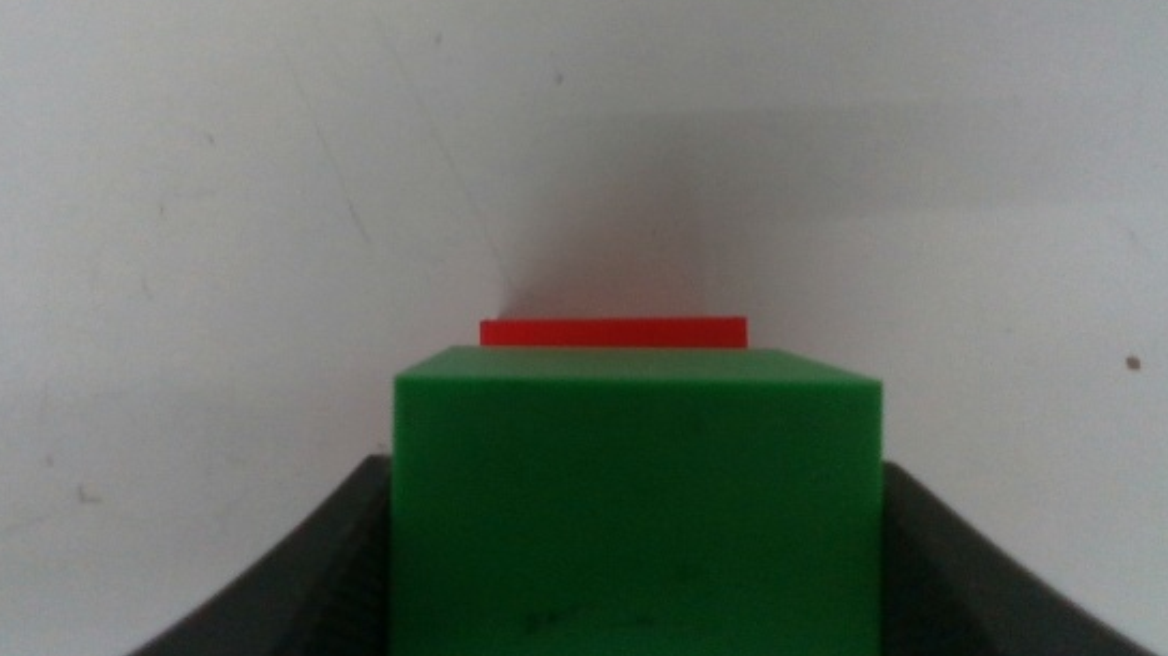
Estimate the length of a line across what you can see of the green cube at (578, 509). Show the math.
Physical size ≈ 5.1 cm
Edge pixels: (393, 509), (879, 509)
Size in the image = 879 − 393 = 486 px
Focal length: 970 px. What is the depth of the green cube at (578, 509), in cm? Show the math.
Depth = focal length × physical size / size in the image = 970 × 5.1 / 486 = 10.2 cm
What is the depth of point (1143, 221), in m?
0.223
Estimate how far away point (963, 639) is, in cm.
8.5
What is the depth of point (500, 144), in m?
0.218
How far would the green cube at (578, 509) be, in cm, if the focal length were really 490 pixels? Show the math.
Depth = focal length × physical size / size in the image = 490 × 5.1 / 486 = 5.1 cm
